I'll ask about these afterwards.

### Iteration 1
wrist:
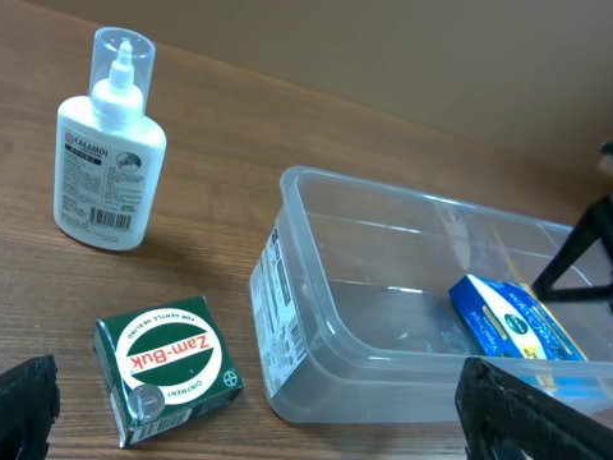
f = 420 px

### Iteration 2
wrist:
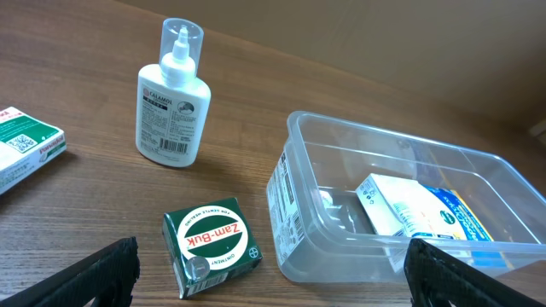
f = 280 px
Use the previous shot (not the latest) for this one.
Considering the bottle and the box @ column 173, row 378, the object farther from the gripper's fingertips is the bottle.
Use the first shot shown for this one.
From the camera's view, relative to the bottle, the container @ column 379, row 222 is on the right.
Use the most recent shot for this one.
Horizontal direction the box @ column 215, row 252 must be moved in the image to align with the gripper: right.
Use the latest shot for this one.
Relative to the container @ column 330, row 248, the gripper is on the left.
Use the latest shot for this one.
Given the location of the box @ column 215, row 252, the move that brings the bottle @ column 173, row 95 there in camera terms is 37 mm right, 123 mm down and 14 mm back.
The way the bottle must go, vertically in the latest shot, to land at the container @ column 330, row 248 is down.
